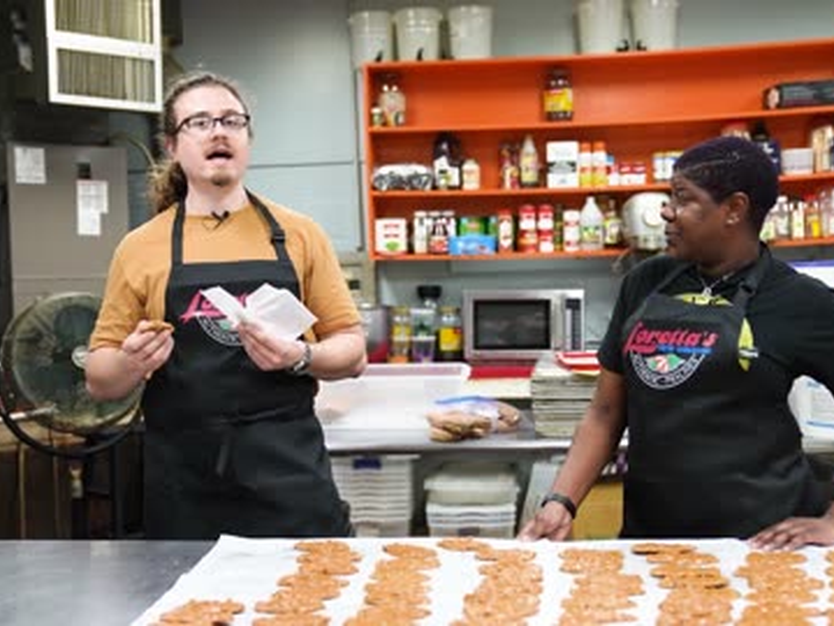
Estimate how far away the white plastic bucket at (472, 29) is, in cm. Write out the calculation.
Endpoints: (469, 5), (469, 59)
Actual size ≈ 29.5 cm
Size in pixels = 59 - 5 = 54 px
Focal length ≈ 990 px
Depth = focal length * actual size / size in pixels = 990 * 29.5 / 54 = 540.8 cm
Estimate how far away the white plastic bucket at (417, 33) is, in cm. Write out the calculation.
Endpoints: (417, 6), (417, 60)
Actual size ≈ 29.2 cm
Size in pixels = 60 - 6 = 54 px
Depth = focal length * actual size / size in pixels = 990 * 29.2 / 54 = 535.3 cm
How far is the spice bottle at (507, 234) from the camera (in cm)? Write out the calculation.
Endpoints: (506, 209), (506, 252)
Actual size ≈ 23.7 cm
Size in pixels = 252 - 209 = 43 px
Depth = focal length * actual size / size in pixels = 990 * 23.7 / 43 = 545.7 cm
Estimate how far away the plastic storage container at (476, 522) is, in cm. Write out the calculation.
Endpoints: (426, 520), (516, 520)
Actual size ≈ 35.4 cm
Size in pixels = 516 - 426 = 90 px
Depth = focal length * actual size / size in pixels = 990 * 35.4 / 90 = 389.4 cm
